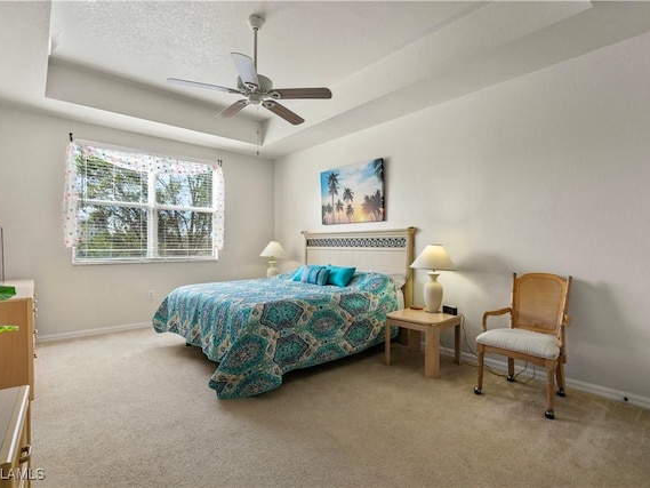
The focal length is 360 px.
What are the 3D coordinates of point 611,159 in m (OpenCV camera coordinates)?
(2.11, -0.62, 2.57)

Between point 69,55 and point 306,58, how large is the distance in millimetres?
2218

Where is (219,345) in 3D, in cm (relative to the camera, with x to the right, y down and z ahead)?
(-83, 81, 285)

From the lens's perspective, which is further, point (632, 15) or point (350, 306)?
point (350, 306)

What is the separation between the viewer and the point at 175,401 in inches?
98.4

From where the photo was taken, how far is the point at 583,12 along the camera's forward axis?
2.21 m

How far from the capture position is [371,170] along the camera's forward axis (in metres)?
4.29

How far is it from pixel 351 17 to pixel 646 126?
7.37 ft

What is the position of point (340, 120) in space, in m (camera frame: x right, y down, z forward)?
(0.19, -1.42, 4.09)

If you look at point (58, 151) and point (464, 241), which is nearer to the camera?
point (464, 241)

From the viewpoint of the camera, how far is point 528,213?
9.84 ft

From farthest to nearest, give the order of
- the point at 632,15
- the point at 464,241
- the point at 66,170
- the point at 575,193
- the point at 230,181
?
1. the point at 230,181
2. the point at 66,170
3. the point at 464,241
4. the point at 575,193
5. the point at 632,15

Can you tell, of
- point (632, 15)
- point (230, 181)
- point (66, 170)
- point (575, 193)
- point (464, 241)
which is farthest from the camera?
point (230, 181)

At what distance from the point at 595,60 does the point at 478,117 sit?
3.07ft

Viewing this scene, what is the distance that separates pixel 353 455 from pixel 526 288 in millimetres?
1978

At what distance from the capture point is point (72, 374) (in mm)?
2998

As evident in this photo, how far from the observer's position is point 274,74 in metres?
3.64

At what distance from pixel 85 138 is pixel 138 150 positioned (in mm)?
568

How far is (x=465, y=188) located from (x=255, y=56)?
2247mm

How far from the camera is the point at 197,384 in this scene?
2.79m

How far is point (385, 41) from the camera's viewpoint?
9.94 ft

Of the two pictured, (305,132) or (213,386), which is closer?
(213,386)

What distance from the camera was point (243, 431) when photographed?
6.87 feet
